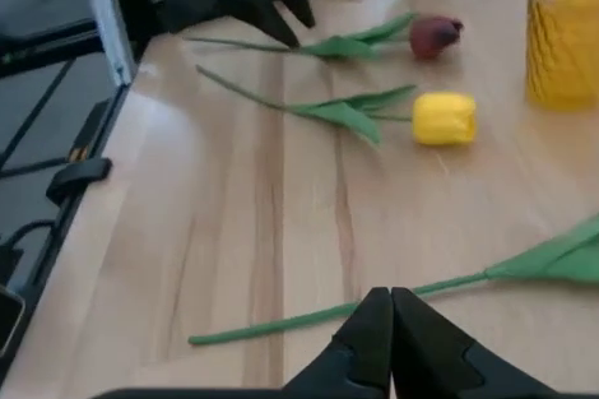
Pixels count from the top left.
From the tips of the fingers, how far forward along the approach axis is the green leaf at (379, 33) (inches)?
Roughly 13.0 in ahead of the tips.
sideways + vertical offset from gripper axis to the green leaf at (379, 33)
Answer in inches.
Move the gripper 0.5 in right and 3.7 in up.
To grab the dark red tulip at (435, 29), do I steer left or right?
The answer is right.
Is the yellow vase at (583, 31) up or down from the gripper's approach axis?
It's up in the gripper's frame.
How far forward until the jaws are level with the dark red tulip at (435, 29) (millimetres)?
Something like 285 mm.
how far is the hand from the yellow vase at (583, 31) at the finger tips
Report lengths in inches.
About 9.3 in.
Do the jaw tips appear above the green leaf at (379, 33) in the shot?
No.
